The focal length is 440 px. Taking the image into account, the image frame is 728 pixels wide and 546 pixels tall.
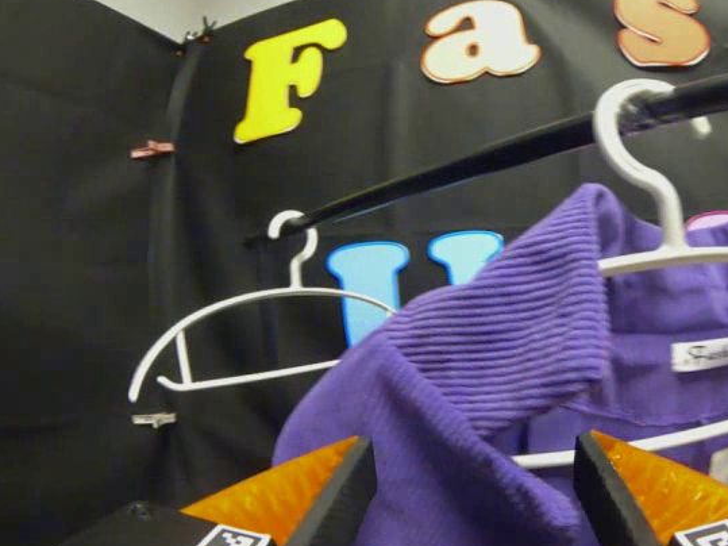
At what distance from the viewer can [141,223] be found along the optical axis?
0.969 meters

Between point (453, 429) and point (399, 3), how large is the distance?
3.212 ft

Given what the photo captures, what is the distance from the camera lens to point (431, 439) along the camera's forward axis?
14.0cm

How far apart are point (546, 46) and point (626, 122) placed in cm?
68.1

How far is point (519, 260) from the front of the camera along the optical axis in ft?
0.465

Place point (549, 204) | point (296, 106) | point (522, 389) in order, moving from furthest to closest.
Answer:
1. point (296, 106)
2. point (549, 204)
3. point (522, 389)

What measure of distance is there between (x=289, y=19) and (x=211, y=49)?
26.0cm

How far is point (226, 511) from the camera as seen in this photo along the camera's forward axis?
8.8 cm

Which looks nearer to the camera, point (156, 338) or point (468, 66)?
point (468, 66)

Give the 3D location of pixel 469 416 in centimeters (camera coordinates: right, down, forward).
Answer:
(3.2, 5.5, 13.4)

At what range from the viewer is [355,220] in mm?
779

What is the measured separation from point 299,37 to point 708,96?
980mm

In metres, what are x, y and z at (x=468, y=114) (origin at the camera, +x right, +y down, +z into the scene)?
(0.178, -0.325, 0.712)

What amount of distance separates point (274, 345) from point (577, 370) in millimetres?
482

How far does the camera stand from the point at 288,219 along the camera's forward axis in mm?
445

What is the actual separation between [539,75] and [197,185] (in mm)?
788

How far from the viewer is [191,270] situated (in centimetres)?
94.9

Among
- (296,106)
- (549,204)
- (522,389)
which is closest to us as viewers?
(522,389)

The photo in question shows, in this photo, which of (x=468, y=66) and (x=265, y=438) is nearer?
(x=468, y=66)

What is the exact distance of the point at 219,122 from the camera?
3.098 feet

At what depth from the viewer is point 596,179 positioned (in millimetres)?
617

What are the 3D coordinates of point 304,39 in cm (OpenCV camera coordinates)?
(-17.2, -60.1, 87.1)

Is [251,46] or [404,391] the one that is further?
[251,46]
